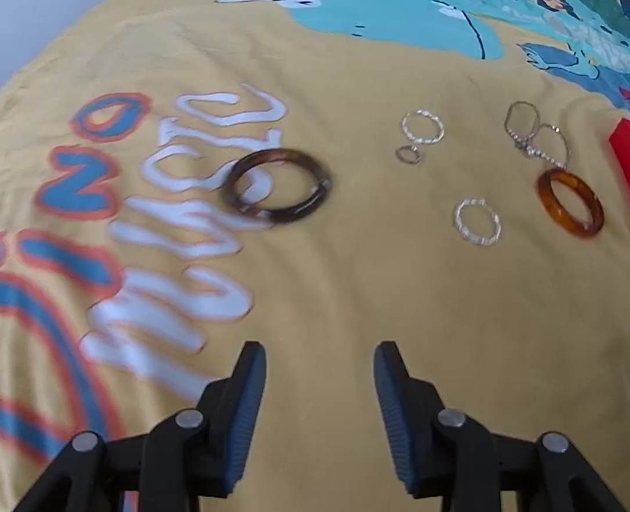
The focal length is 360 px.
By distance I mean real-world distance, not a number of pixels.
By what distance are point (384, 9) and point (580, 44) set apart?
409mm

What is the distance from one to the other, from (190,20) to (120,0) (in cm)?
40.0

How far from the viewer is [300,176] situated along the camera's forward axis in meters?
0.267

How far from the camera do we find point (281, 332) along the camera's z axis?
0.654ft

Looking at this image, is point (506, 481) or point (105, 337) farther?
point (105, 337)

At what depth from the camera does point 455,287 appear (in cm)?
21.6

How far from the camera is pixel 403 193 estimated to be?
0.849 feet

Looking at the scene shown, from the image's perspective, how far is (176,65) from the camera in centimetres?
35.4

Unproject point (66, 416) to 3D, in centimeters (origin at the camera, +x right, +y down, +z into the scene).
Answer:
(-15.0, 9.6, 16.0)

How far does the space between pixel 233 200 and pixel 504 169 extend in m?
0.228

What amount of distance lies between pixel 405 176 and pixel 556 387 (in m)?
0.190

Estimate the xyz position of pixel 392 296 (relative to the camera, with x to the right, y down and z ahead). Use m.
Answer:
(0.047, 0.025, 0.213)

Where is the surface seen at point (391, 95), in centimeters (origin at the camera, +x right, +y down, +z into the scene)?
(7.5, -15.8, 32.3)

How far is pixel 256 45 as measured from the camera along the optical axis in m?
0.376

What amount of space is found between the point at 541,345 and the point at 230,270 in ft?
0.679

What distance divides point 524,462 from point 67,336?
0.242m

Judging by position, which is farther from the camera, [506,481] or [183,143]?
[183,143]

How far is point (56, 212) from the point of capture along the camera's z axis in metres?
0.242

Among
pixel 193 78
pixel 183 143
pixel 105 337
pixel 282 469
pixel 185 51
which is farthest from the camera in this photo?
pixel 185 51

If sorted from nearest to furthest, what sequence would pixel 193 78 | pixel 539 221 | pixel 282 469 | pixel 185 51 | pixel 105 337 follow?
pixel 282 469 → pixel 105 337 → pixel 539 221 → pixel 193 78 → pixel 185 51

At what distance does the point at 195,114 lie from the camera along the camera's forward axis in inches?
11.90

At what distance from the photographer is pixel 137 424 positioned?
0.530ft

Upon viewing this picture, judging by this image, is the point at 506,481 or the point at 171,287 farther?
the point at 171,287
